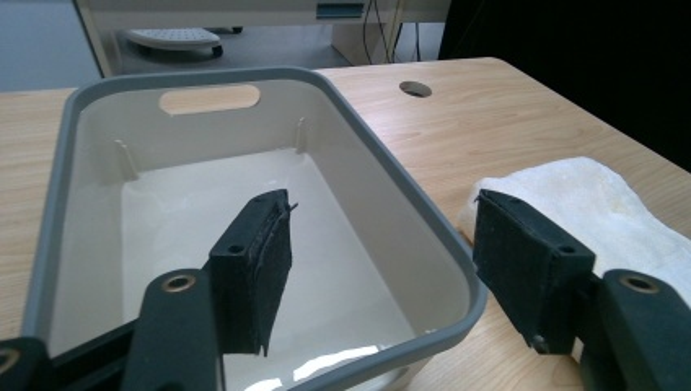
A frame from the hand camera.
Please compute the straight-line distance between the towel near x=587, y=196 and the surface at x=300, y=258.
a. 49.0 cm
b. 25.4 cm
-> b
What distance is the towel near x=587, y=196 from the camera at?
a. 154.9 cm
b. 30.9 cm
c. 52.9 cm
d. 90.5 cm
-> b
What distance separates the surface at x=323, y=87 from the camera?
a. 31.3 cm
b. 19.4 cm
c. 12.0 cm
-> a
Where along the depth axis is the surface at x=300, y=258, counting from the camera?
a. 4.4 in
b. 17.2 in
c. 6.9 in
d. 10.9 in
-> d
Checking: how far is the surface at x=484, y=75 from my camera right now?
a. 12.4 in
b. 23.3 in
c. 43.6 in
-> b
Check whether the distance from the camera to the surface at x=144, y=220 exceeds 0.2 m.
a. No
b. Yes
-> b
